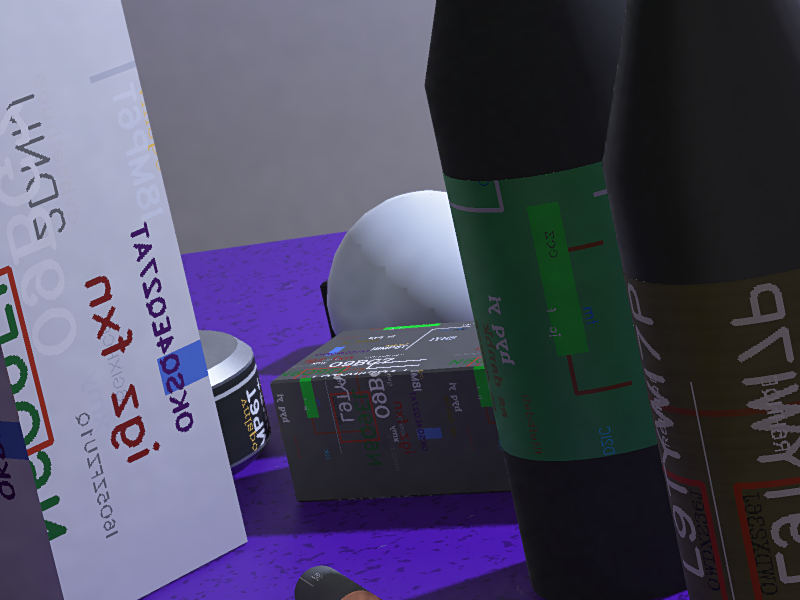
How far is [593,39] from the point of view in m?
0.834

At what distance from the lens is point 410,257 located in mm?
1053

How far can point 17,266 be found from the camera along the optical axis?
916 millimetres

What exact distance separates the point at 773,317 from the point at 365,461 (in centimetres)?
31.0

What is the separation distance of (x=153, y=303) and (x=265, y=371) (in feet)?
0.714

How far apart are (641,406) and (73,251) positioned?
17.6cm

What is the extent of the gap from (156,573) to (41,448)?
0.186 feet

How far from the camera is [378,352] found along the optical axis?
1005 millimetres

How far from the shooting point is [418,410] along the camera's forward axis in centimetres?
98.0

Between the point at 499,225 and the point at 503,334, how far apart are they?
3.0 centimetres

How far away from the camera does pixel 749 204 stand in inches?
27.31

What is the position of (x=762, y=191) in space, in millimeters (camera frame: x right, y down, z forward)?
(75, -22, 693)

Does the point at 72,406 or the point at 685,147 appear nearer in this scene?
the point at 685,147

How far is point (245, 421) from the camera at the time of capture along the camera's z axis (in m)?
1.052

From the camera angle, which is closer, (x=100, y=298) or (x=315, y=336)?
(x=100, y=298)

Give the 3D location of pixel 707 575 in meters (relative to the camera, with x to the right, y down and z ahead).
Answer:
(0.067, 0.060, 0.728)

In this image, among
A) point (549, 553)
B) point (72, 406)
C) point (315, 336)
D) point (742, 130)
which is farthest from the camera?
point (315, 336)

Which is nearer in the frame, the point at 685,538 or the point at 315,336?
the point at 685,538

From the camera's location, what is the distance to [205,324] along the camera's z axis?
1.252 meters

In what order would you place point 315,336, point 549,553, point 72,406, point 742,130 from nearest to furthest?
point 742,130 → point 549,553 → point 72,406 → point 315,336

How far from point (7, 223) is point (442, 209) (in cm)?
19.3

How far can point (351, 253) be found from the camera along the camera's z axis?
1066 mm

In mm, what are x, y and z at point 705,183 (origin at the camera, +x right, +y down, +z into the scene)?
(63, -24, 694)
